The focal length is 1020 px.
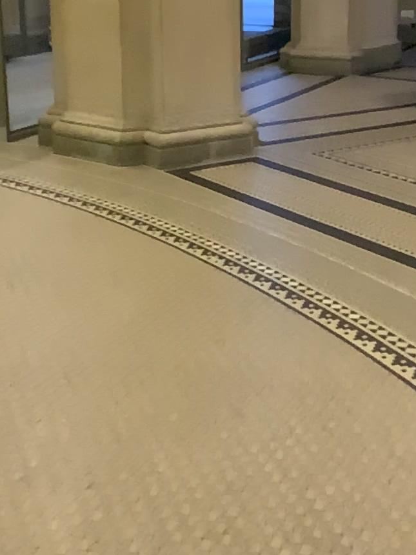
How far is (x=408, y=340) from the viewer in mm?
3807

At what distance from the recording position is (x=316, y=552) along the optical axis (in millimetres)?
2593

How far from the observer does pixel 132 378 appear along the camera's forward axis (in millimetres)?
3539

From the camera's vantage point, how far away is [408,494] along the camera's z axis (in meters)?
2.82

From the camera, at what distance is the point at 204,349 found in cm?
377

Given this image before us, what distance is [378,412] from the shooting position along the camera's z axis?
3.27m

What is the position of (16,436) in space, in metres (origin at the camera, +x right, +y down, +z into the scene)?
(-0.57, 0.47, 3.16)

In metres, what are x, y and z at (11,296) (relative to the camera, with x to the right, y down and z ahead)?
(-0.80, 0.07, 4.27)

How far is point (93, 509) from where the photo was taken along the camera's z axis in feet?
9.15

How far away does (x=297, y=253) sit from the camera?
15.6ft

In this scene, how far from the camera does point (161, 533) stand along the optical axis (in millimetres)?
2681
